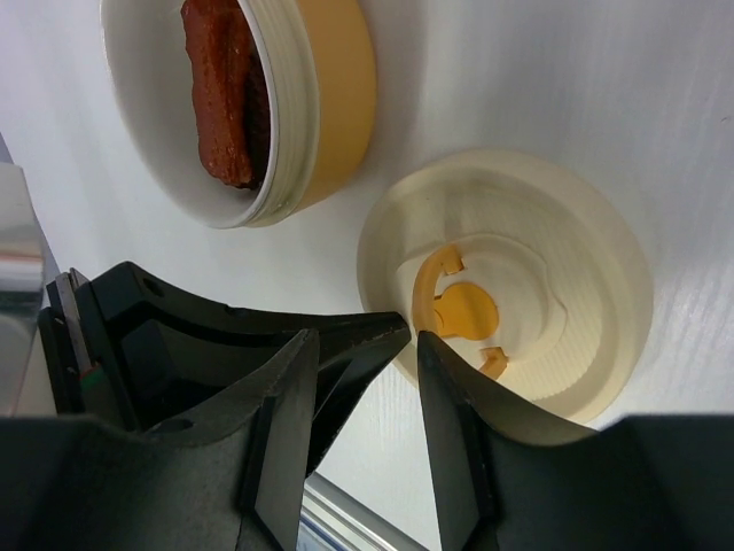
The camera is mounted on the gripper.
1. which way to nudge the arm for the food at [231, 92], left or right
left
2. How far is the food at [231, 92] from where the picture was taken?
~17.6 cm
